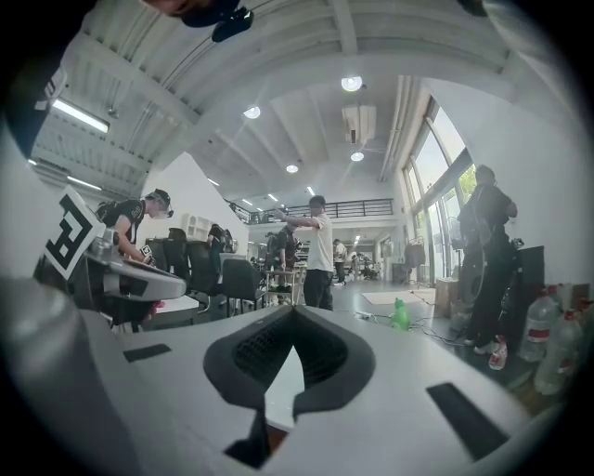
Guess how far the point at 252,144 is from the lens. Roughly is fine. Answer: 5.2m
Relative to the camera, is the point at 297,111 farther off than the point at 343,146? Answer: no
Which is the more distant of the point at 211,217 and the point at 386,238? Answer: the point at 386,238
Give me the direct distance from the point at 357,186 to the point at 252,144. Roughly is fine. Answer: 5.1m
